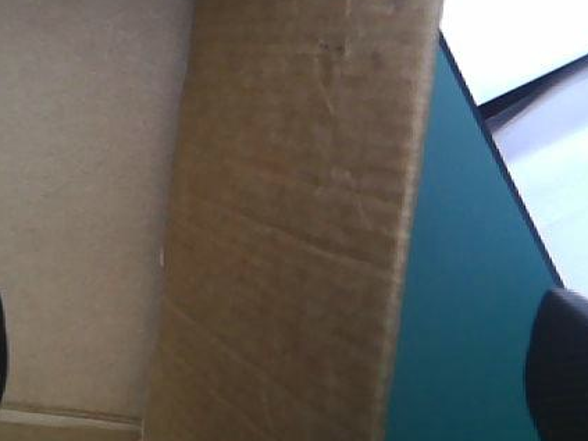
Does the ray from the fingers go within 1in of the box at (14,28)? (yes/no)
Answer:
No.
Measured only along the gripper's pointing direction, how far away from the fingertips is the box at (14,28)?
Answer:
12.7cm.
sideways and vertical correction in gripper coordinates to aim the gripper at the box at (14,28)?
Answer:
Left 8.4cm, up 3.1cm.
